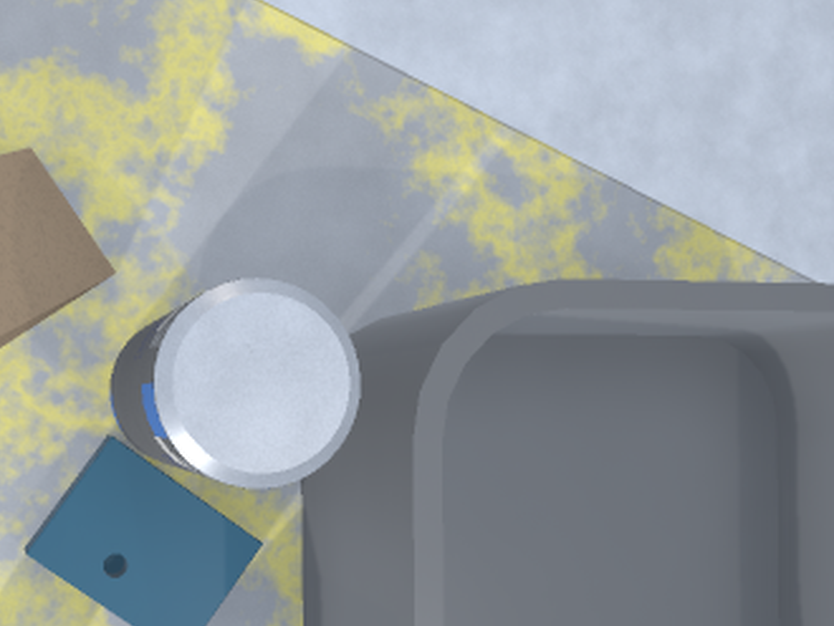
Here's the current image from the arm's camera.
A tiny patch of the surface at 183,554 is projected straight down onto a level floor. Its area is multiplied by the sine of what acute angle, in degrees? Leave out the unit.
90
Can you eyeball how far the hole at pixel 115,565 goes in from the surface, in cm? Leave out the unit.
1.0
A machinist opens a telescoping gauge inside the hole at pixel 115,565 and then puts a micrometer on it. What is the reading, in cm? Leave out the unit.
0.8
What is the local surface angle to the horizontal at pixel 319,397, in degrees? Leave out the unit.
0
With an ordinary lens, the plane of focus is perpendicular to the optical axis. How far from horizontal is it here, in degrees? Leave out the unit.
20
